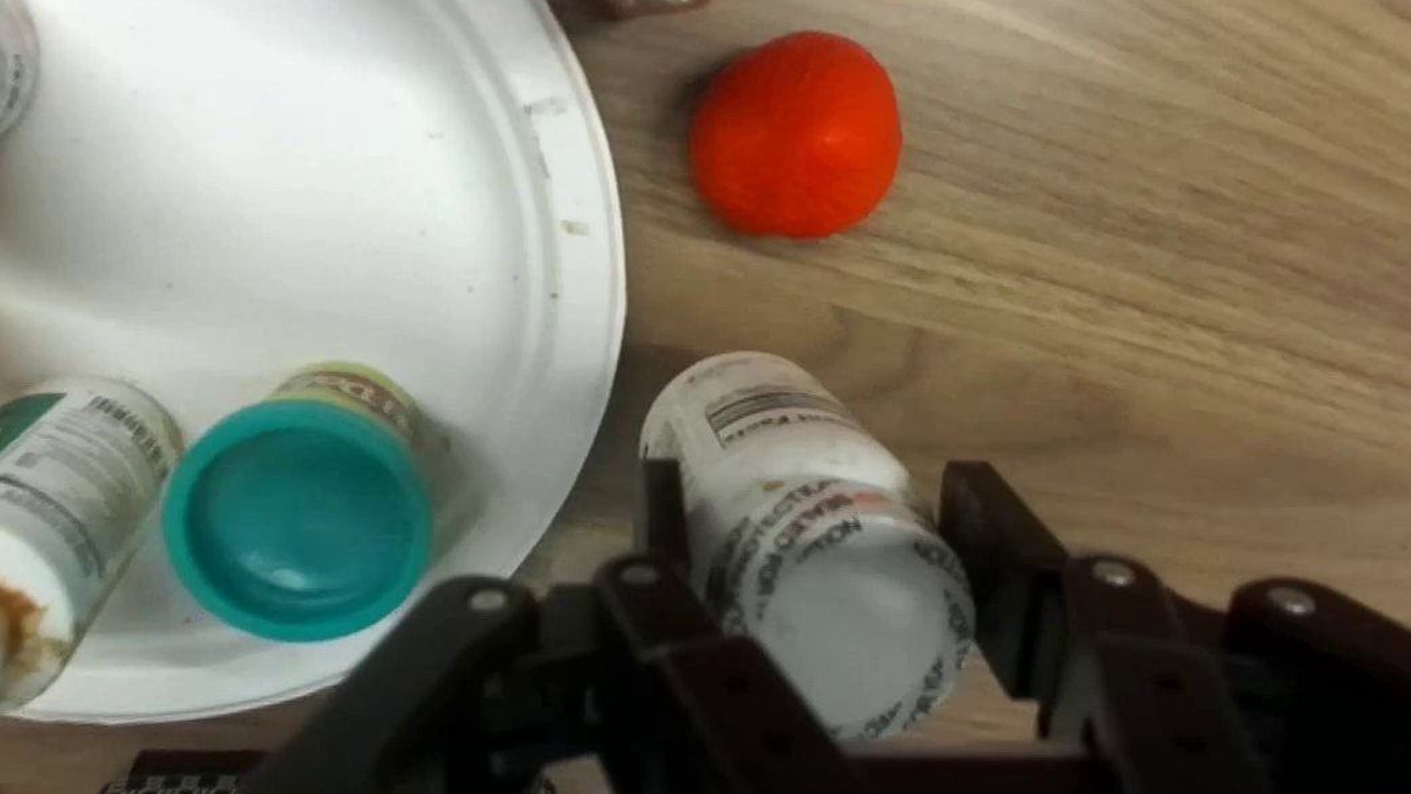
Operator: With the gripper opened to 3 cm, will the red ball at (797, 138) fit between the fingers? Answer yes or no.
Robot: No.
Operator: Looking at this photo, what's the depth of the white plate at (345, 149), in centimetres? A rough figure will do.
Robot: 22 cm.
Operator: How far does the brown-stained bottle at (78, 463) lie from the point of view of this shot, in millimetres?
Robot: 196 mm.
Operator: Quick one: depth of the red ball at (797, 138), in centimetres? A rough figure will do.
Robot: 20 cm.
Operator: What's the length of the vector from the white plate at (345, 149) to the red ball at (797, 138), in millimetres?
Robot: 101 mm.
